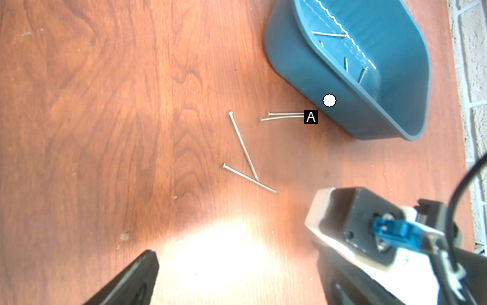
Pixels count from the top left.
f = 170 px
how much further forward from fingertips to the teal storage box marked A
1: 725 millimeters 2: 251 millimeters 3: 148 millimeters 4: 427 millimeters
3
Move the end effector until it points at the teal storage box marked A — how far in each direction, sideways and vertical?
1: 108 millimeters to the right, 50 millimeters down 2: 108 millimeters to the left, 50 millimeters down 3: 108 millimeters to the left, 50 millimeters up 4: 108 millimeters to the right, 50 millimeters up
4
